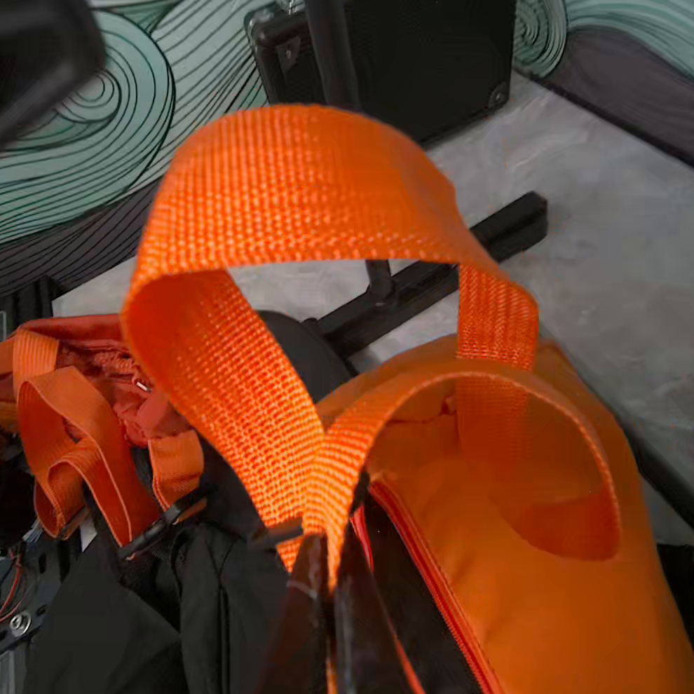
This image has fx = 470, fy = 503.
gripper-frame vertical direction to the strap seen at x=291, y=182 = up
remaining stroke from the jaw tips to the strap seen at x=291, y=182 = 1.9 cm
